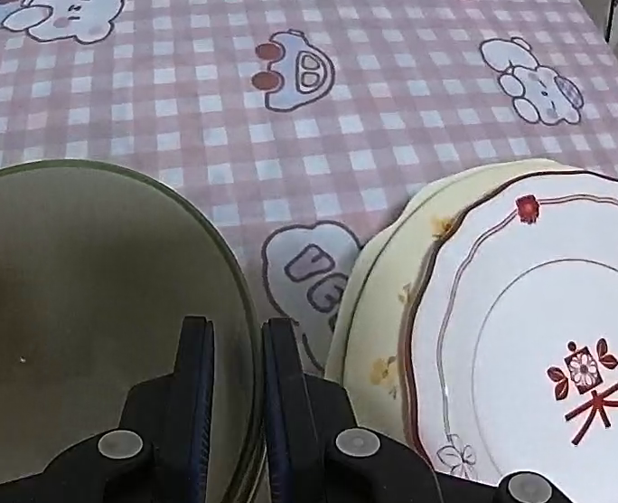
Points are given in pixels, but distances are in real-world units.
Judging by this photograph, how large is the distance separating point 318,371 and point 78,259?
117 millimetres

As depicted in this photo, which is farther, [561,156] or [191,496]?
[561,156]

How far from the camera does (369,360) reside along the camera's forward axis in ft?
0.615

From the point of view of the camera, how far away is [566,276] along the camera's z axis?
226 mm

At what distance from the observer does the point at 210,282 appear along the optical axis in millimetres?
131

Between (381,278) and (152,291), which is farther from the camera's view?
(381,278)

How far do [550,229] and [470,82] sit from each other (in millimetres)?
135

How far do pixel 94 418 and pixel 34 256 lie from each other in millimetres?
52

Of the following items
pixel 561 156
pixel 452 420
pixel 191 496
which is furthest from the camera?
pixel 561 156

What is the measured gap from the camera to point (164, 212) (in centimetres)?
13.8

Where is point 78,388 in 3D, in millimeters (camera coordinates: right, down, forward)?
(-68, 42, 153)

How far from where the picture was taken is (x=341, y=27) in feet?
1.084

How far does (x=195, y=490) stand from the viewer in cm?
7.5

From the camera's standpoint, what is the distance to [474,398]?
19.9cm

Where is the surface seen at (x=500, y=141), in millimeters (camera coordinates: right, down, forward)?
(109, -59, 298)

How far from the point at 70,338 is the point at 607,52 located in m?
0.404

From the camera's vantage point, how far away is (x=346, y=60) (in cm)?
31.6

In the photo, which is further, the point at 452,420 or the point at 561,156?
the point at 561,156

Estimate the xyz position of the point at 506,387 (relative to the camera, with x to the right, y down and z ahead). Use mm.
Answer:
(78, 54, 205)

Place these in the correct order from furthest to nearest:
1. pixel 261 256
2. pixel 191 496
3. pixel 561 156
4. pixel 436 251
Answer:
pixel 561 156 > pixel 261 256 > pixel 436 251 > pixel 191 496

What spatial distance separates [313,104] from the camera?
0.969 ft

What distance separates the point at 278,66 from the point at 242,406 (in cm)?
24.0

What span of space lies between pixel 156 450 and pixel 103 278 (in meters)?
0.075
